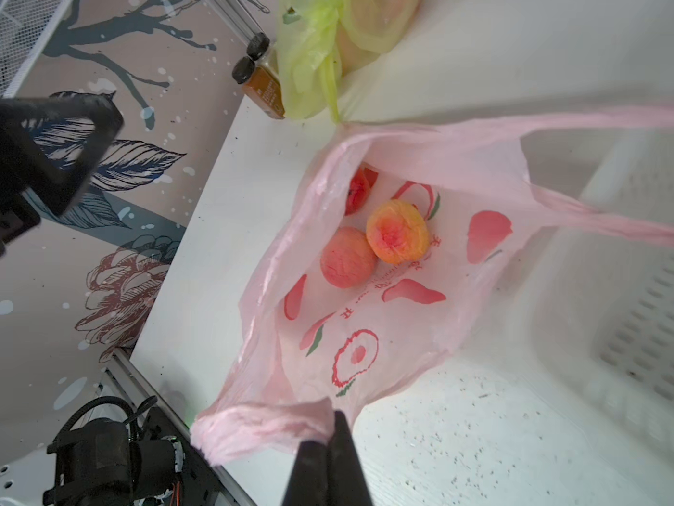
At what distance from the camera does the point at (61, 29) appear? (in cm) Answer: 51.0 cm
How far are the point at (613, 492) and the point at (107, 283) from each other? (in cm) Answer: 77.3 cm
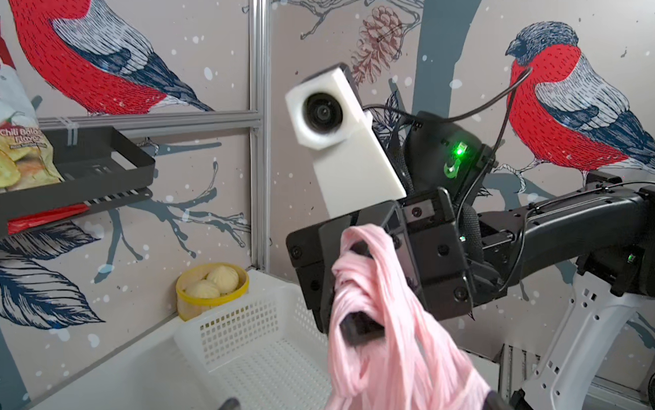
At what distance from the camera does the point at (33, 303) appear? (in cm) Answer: 62.7 cm
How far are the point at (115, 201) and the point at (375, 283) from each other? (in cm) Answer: 54.0 cm
